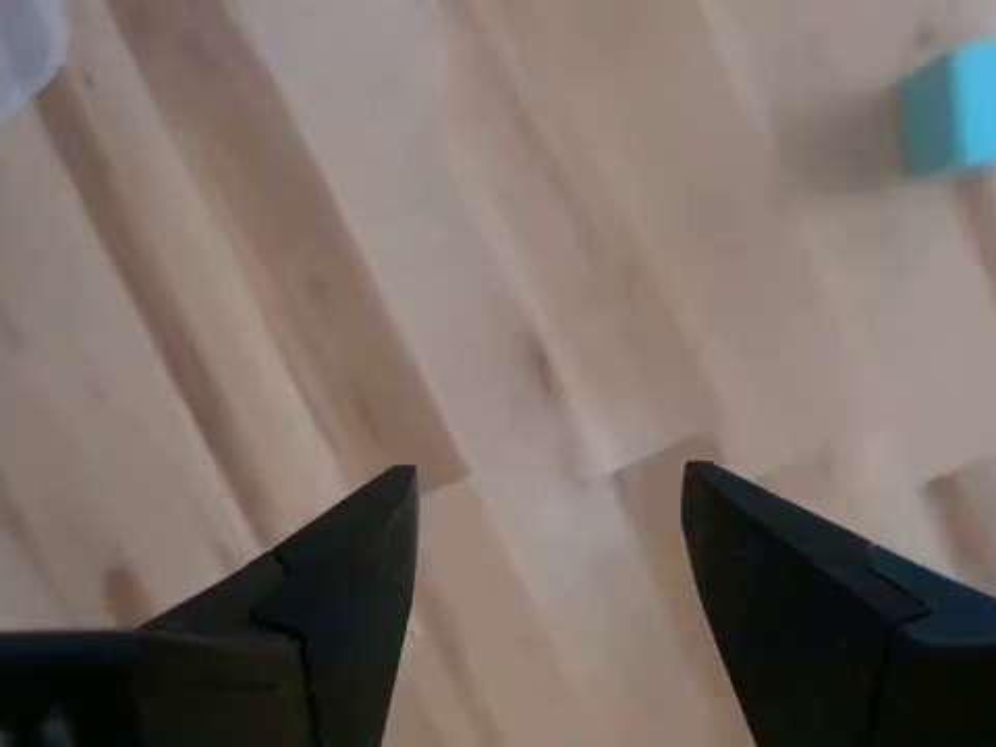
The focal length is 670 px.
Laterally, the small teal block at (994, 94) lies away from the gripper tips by 12 cm to the right.
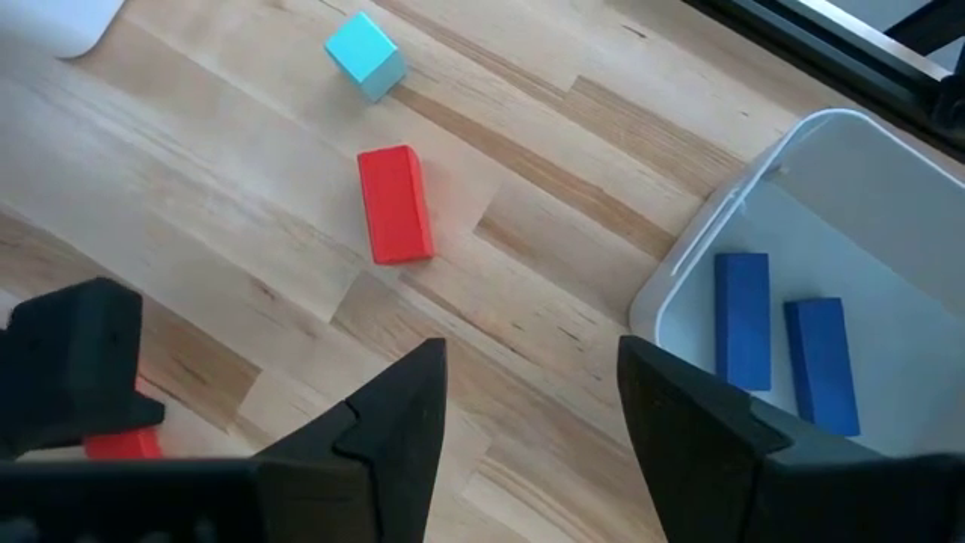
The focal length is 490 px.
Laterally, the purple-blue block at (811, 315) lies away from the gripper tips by 17 cm to the right.
